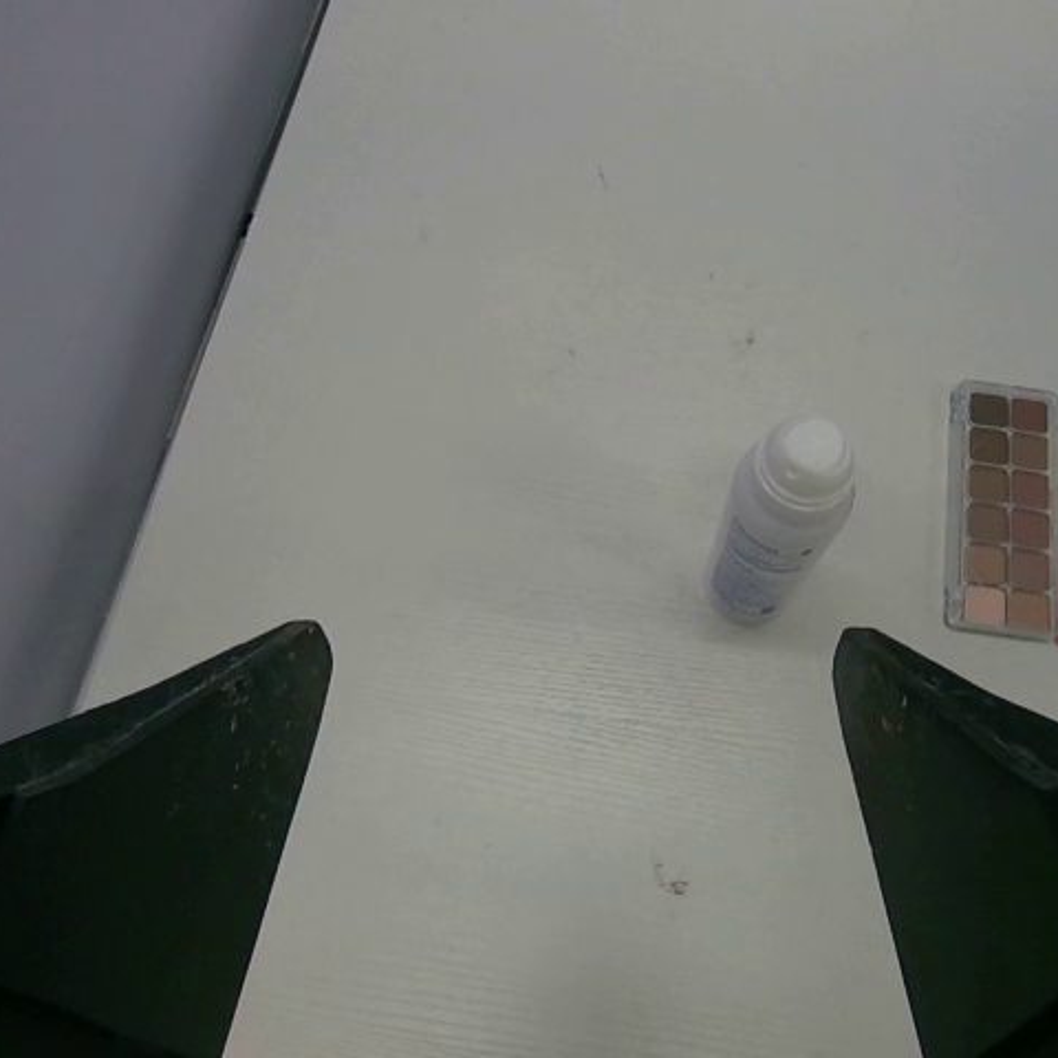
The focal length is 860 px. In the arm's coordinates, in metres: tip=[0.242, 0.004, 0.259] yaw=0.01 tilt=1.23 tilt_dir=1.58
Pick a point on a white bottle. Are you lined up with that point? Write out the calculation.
White bottle: at (790, 494)
Spot straight below the gripper: (601, 773)
Error right in the image ≈ 0.061 m
Error up in the image ≈ 0.073 m
Image right, in the arm's axes = (cos(yaw), sin(yaw)) = (cos(0.01), sin(0.01)) = (1.000, 0.010)
Image up, in the arm's axes = (-sin(yaw), cos(yaw)) = (-0.010, 1.000)
Move = error right * image right + error up * image up = 0.061 * (1.000, 0.010) + 0.073 * (-0.010, 1.000) = (0.060, 0.074) m
New position = tip + move = (0.242, 0.004) + (0.060, 0.074) = (0.302, 0.078) m
Distance to move = sqrt(0.060^2 + 0.074^2) = 0.095 m
Lined up (within 0.02 m)? 0.095 >= 0.02, so no
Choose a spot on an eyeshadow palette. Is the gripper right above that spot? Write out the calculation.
Eyeshadow palette: at (1006, 497)
Spot straight below the gripper: (601, 773)
Error right in the image ≈ 0.199 m
Error up in the image ≈ 0.134 m
Image right, in the arm's axes = (cos(yaw), sin(yaw)) = (cos(0.01), sin(0.01)) = (1.000, 0.010)
Image up, in the arm's axes = (-sin(yaw), cos(yaw)) = (-0.010, 1.000)
Move = error right * image right + error up * image up = 0.199 * (1.000, 0.010) + 0.134 * (-0.010, 1.000) = (0.198, 0.136) m
New position = tip + move = (0.242, 0.004) + (0.198, 0.136) = (0.440, 0.140) m
Distance to move = sqrt(0.198^2 + 0.136^2) = 0.240 m
Lined up (within 0.02 m)? 0.240 >= 0.02, so no
